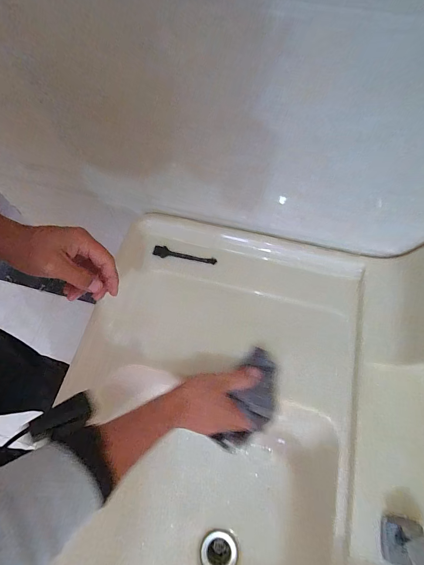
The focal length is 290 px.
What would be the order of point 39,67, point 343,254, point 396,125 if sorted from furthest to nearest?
point 343,254 → point 39,67 → point 396,125

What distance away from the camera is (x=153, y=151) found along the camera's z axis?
0.416 metres

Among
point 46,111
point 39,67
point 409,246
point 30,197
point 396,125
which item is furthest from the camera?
point 30,197

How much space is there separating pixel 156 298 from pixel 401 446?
40.4 cm

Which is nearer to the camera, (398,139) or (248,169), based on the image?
(398,139)

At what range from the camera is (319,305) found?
1.540 ft

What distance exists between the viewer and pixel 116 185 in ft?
1.628

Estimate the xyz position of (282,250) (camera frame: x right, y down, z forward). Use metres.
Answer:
(0.120, -0.054, 0.502)

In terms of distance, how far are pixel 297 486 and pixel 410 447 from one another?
8.13 inches

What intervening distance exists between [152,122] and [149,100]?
1.11 inches

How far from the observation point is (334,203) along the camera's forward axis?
40.7 cm

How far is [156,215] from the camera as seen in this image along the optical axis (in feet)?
1.741

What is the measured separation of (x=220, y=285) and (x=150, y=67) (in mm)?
309

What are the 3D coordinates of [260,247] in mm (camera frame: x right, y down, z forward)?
(83, -61, 506)

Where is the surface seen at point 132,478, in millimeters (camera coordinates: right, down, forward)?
(-146, 358, 526)

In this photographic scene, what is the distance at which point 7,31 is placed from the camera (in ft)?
1.057

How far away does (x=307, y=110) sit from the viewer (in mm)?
309

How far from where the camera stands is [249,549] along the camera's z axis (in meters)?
0.476

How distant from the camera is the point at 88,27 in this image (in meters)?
0.304

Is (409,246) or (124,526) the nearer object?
(409,246)

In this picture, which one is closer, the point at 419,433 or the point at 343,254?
the point at 419,433

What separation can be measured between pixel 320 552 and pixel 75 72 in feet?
2.459

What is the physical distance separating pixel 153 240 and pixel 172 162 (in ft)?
0.475
